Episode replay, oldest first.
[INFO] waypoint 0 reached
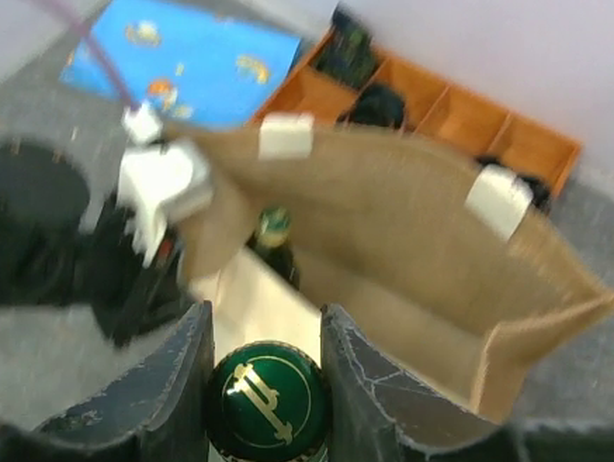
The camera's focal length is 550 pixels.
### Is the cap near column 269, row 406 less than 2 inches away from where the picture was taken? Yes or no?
no

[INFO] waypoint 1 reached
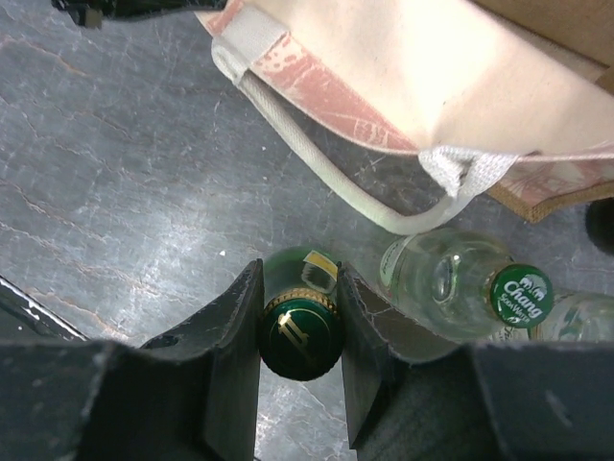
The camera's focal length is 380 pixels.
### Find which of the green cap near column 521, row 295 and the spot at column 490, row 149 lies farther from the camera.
the spot at column 490, row 149

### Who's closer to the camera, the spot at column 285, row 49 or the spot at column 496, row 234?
the spot at column 285, row 49

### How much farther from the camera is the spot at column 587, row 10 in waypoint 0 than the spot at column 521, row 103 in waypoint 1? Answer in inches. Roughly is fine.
15 inches

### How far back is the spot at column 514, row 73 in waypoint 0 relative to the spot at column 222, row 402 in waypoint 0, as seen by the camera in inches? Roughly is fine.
22 inches

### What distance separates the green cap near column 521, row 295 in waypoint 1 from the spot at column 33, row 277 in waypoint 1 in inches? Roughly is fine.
14 inches

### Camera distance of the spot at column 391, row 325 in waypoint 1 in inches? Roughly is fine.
3 inches

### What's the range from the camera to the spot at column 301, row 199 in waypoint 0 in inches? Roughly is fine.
20 inches

